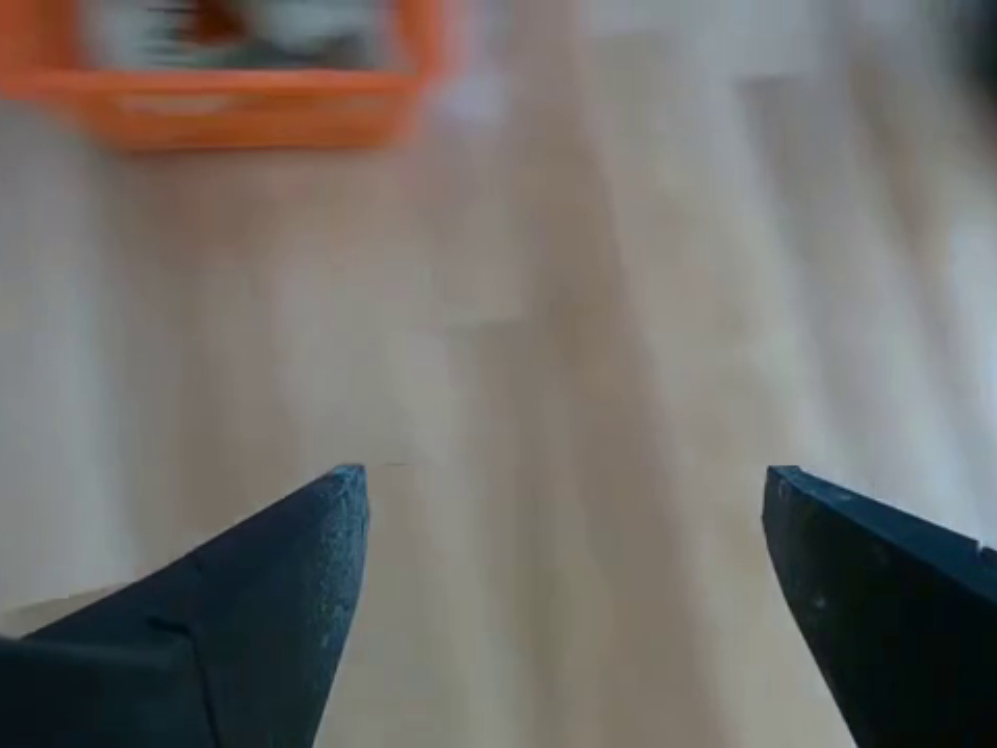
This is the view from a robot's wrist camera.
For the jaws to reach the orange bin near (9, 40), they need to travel 13.2 cm to the left, 7.5 cm up and 8.4 cm forward.
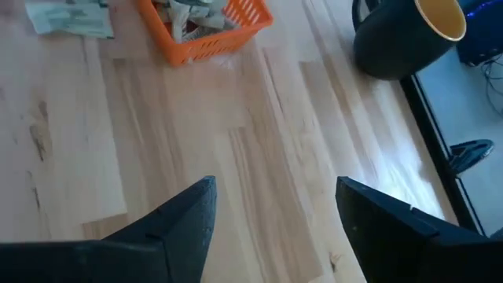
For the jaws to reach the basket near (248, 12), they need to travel 1.7 cm to the left, 9.1 cm up and 21.8 cm forward.
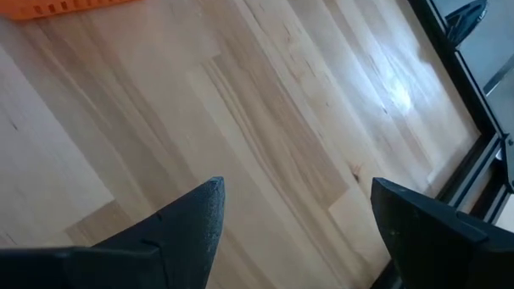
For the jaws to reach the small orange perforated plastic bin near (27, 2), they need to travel 15.3 cm to the left, 7.5 cm up and 7.9 cm forward.
